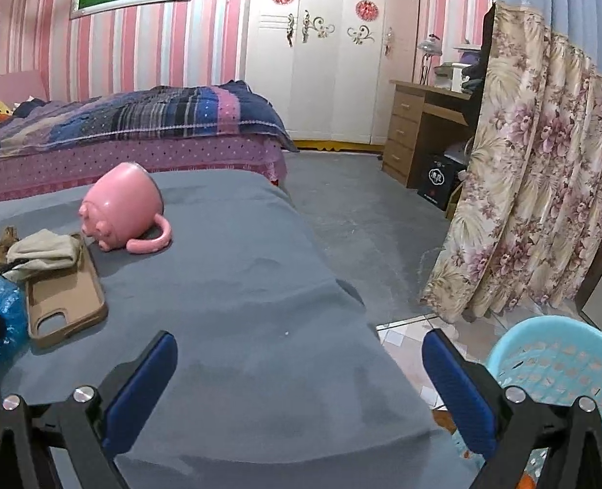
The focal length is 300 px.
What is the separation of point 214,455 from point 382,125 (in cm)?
294.3

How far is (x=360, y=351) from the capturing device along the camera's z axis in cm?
19.8

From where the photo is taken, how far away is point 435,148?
1865 mm

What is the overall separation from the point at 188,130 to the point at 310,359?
1.07m

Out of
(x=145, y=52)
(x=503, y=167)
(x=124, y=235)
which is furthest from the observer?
(x=145, y=52)

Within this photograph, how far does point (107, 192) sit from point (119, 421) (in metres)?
0.25

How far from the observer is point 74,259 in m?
0.21

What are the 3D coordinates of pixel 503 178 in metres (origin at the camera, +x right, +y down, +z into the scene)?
(0.490, -0.158, 0.595)

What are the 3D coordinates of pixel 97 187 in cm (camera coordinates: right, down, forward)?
(-20.2, -5.7, 24.4)

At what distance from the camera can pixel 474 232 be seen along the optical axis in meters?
0.69

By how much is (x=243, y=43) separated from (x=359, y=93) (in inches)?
50.40

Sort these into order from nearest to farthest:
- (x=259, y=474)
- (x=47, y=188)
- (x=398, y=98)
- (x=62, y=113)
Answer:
(x=259, y=474) → (x=47, y=188) → (x=62, y=113) → (x=398, y=98)

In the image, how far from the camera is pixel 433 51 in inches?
67.82

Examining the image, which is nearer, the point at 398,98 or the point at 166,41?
the point at 398,98

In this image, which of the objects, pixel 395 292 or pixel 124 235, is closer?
pixel 124 235

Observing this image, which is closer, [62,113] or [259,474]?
[259,474]

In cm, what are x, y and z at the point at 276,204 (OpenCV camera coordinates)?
(-3.0, -4.9, 36.7)

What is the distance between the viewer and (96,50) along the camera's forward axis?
6.625 ft

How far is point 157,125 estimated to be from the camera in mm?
989

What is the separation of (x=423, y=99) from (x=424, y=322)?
1.51m

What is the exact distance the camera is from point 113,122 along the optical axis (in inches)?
37.77

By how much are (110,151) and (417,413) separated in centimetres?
124.7

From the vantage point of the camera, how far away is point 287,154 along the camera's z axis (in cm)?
239.0
